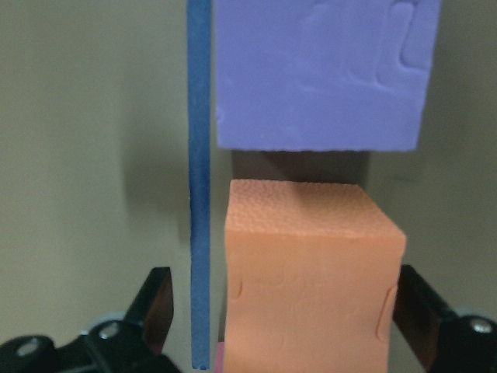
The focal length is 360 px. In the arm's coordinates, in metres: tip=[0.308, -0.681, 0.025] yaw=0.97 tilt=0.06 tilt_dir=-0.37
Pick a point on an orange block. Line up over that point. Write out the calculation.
Orange block: pixel (314, 252)
Going straight down, the gripper lands at: (281, 273)
Gap right in the image: about 0.009 m
Gap up in the image: about 0.026 m
Image right, in the arm's axes = (cos(yaw), sin(yaw)) = (cos(0.97), sin(0.97)) = (0.565, 0.825)
Image up, in the arm's axes = (-sin(yaw), cos(yaw)) = (-0.825, 0.565)
Move = gap right * image right + gap up * image up = 0.009 * (0.565, 0.825) + 0.026 * (-0.825, 0.565) = (-0.016, 0.022) m
Goal = tip + move = (0.308, -0.681) + (-0.016, 0.022) = (0.292, -0.659) m
Distance to move = sqrt((-0.016)^2 + 0.022^2) = 0.027 m
Lined up already (within 0.02 m)? 0.027 >= 0.02, so no
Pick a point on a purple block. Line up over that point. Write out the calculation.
Purple block: pixel (318, 74)
Going straight down, the gripper lands at: (281, 273)
Gap right in the image: about 0.008 m
Gap up in the image: about 0.082 m
Image right, in the arm's axes = (cos(yaw), sin(yaw)) = (cos(0.97), sin(0.97)) = (0.565, 0.825)
Image up, in the arm's axes = (-sin(yaw), cos(yaw)) = (-0.825, 0.565)
Move = gap right * image right + gap up * image up = 0.008 * (0.565, 0.825) + 0.082 * (-0.825, 0.565) = (-0.063, 0.053) m
Goal = tip + move = (0.308, -0.681) + (-0.063, 0.053) = (0.245, -0.628) m
Distance to move = sqrt((-0.063)^2 + 0.053^2) = 0.082 m
Lined up already (within 0.02 m)? 0.082 >= 0.02, so no
